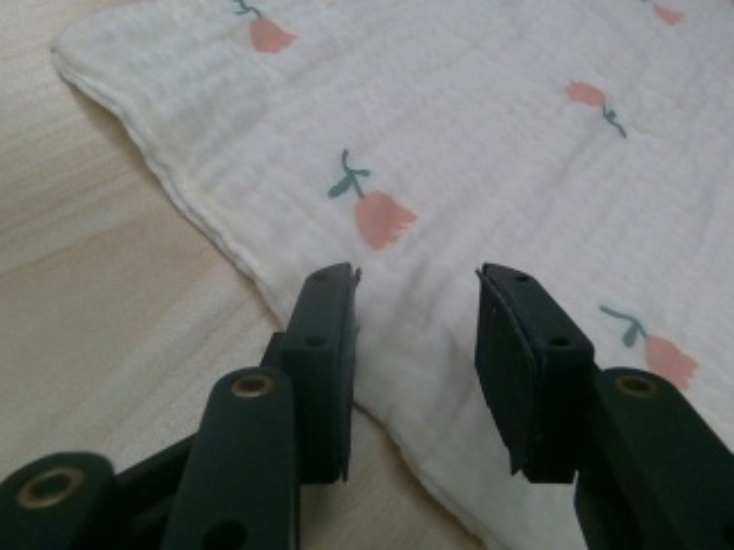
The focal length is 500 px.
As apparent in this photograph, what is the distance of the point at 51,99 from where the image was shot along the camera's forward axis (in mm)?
132

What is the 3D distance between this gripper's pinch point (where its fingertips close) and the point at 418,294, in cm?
1.6

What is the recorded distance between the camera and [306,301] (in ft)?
0.283

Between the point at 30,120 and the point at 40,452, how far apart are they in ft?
0.278

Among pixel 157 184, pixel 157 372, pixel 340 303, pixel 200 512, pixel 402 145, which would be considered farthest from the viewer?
pixel 402 145

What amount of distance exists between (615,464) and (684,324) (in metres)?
0.104

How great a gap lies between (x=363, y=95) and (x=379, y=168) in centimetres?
3.0

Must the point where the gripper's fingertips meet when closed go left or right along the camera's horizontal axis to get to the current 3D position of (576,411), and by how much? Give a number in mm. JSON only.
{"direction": "right", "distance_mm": 21}

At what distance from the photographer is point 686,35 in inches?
9.02

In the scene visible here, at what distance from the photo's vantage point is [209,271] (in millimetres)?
119

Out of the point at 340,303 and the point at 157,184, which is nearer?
the point at 340,303

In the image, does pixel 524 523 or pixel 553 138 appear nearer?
pixel 524 523

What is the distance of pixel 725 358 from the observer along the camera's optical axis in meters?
0.141

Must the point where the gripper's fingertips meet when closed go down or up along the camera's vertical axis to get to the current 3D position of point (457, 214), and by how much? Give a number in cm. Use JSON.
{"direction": "up", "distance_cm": 2.5}

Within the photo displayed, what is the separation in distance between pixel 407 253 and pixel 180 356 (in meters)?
0.062

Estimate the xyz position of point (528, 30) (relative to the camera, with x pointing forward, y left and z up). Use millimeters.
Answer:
(201, -66, 99)

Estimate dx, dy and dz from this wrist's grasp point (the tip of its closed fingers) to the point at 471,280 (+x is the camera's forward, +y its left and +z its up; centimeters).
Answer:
(2.1, -1.8, 0.6)

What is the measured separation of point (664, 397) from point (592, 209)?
104 millimetres

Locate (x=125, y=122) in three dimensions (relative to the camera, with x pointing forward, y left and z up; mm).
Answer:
(134, 65, 41)

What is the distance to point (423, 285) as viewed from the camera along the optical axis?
13.1 centimetres

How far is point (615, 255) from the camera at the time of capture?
0.493ft

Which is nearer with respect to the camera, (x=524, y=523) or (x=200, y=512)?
(x=200, y=512)

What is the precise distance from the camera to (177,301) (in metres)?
0.114

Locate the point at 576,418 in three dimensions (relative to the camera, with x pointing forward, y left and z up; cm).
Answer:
(7.3, -3.1, -2.1)

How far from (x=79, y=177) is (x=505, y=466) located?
12.3 cm

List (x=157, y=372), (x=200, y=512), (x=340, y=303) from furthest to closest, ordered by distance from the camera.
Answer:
(x=157, y=372) > (x=340, y=303) > (x=200, y=512)

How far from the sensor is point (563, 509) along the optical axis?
4.16 inches
